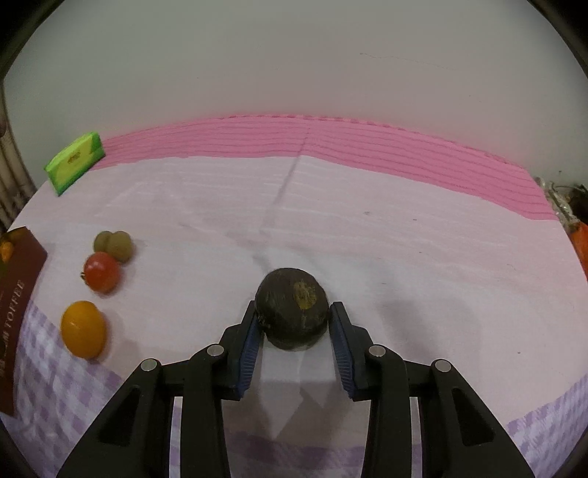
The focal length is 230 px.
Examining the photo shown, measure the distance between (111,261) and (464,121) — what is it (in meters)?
0.507

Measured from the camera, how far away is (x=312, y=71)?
26.9 cm

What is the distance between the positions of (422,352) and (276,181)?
0.183 meters

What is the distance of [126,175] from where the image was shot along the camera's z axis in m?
0.238

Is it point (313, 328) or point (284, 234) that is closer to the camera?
point (313, 328)

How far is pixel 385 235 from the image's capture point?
165 millimetres

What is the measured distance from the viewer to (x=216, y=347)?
77mm

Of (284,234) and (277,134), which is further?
(277,134)

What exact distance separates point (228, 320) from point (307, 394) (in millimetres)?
61

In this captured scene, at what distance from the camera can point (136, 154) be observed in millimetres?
278

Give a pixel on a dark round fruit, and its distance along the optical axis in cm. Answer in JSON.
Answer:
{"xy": [291, 309], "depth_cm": 10.0}

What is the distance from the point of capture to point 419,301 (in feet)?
0.420

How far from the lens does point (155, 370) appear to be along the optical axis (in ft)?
0.202

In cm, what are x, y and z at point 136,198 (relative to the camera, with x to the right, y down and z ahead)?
(-17.7, -5.7, 20.2)

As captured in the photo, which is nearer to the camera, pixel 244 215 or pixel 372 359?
pixel 372 359

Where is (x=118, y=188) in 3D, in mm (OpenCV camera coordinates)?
(-228, -79, 219)

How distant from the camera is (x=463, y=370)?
0.315ft

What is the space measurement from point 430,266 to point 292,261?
0.333 feet

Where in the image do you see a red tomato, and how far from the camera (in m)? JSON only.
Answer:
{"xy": [101, 271], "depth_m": 0.118}
